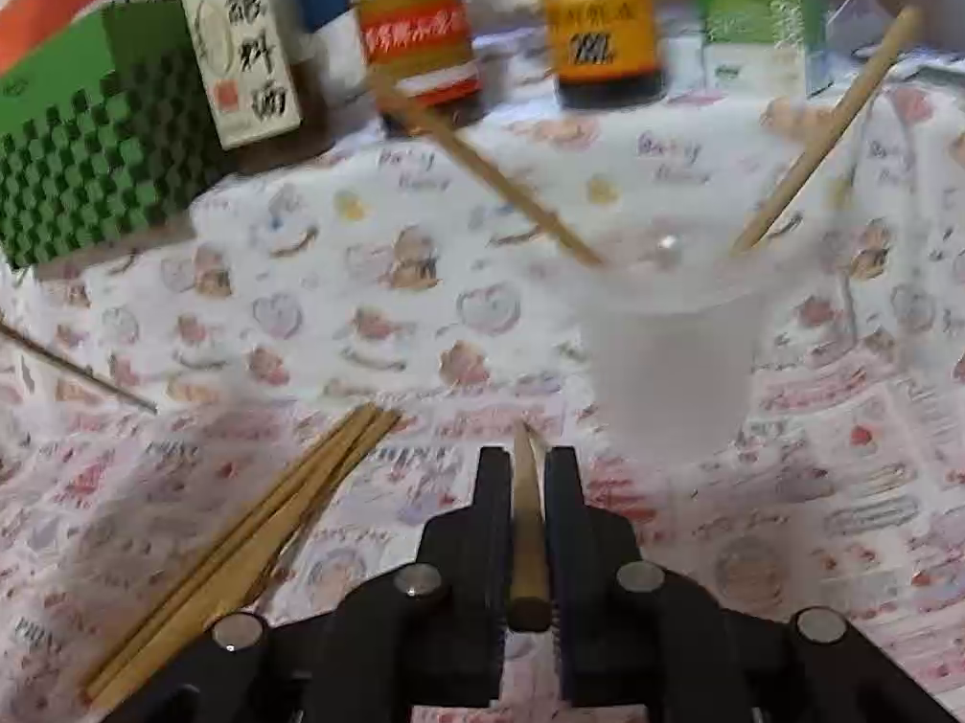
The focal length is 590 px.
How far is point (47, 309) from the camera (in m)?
0.343
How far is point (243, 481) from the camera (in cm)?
30.3
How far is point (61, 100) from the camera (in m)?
0.244
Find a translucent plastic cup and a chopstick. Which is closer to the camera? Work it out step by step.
Translucent plastic cup: at (670, 320), depth ≈ 22.1 cm
Chopstick: at (904, 26), depth ≈ 15.9 cm
Comparison: 15.9 < 22.1
Closer to the camera: chopstick
